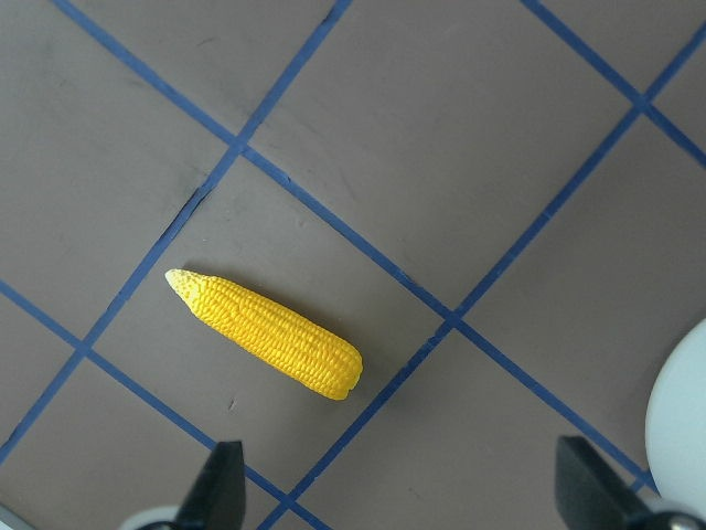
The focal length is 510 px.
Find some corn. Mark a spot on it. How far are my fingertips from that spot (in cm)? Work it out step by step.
Where the fingertips would meet: pixel (395, 450), depth ≈ 16.0 cm
Corn: pixel (278, 336), depth ≈ 41.6 cm
Ahead = object depth − fingertip depth = 41.6 − 16.0 = 25.6 cm
Right of the fingertips ≈ -7.6 cm
Down from the fingertips ≈ 0.0 cm
Total distance = √(ahead² + right² + down²) = √(25.6² + (-7.6)² + 0.0²) = 26.7 cm
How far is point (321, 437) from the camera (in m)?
0.48
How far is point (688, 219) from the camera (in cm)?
43.6
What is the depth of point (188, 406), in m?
0.48
